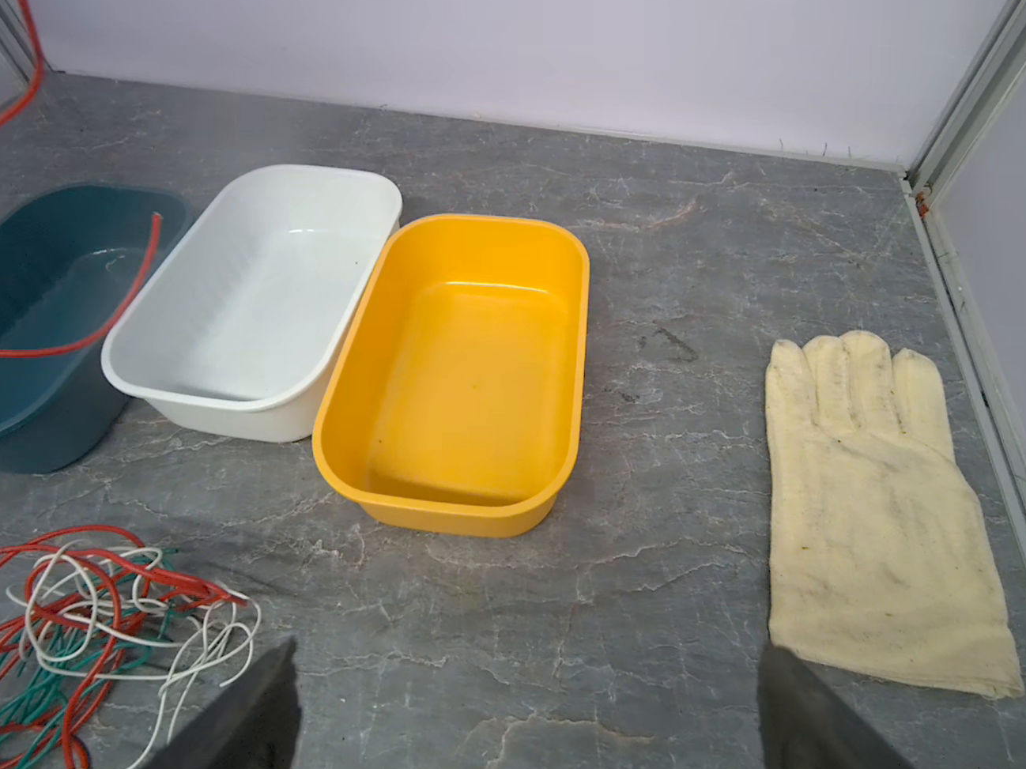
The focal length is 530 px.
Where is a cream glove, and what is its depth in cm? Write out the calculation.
Pixel: (884, 572)
Edges: (891, 356), (896, 680)
Size in the image = √((896 - 891)² + (680 - 356)²) = 324 px
Real size ≈ 22.3 cm
Depth = focal length × real size / size in the image = 530 × 22.3 / 324 = 36.5 cm
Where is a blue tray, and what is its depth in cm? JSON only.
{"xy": [40, 279], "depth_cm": 47.9}
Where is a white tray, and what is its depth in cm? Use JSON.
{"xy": [225, 338], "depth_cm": 45.4}
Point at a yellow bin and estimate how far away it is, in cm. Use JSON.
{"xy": [446, 434], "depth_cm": 39.5}
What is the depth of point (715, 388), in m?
0.422
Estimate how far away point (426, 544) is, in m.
0.352
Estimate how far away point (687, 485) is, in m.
0.375
